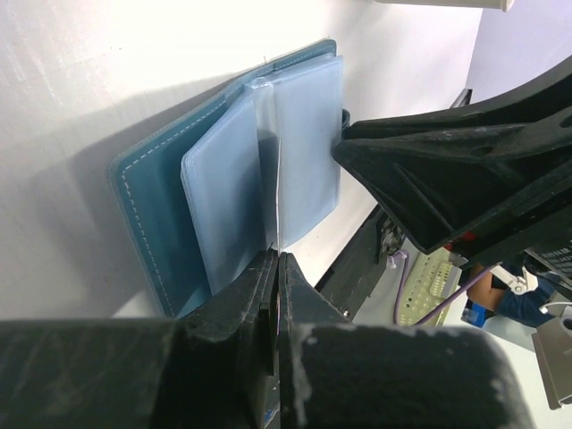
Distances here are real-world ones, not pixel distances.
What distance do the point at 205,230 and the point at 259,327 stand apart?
0.052m

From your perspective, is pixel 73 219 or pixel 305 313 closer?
pixel 305 313

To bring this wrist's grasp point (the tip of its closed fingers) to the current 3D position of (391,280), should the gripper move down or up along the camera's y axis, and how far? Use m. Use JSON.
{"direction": "down", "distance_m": 0.084}

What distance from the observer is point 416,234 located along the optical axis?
0.205 metres

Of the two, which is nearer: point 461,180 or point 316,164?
point 461,180

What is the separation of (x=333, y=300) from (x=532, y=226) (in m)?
0.216

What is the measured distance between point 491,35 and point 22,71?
67.3 centimetres

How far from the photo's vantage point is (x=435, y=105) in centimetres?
46.3

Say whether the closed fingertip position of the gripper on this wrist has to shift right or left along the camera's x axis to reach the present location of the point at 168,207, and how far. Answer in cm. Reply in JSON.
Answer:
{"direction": "left", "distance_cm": 3.6}

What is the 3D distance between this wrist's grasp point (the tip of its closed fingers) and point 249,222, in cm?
2.0

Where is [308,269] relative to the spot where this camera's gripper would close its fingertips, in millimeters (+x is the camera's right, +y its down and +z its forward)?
(20, 25, 130)

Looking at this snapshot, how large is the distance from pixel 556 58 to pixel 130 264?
0.680 meters

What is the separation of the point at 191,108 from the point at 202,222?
4.6 cm

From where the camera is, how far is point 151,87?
0.115 metres

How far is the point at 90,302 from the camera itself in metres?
0.122

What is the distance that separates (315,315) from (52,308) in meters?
0.089

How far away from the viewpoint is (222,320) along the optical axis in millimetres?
75

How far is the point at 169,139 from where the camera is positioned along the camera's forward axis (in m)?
0.110

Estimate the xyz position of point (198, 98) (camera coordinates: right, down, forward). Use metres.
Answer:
(-0.035, -0.046, 0.133)

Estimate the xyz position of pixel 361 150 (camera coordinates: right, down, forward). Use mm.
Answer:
(41, -38, 200)

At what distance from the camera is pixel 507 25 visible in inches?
21.45

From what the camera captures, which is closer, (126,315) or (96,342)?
(96,342)

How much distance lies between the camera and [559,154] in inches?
5.80

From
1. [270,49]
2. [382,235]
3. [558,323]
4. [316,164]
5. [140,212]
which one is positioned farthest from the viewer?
[558,323]

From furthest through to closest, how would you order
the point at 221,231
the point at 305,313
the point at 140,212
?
the point at 221,231 > the point at 140,212 > the point at 305,313

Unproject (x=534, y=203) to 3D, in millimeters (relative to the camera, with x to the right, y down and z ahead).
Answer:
(112, -7, 158)

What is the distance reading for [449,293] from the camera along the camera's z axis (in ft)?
2.195
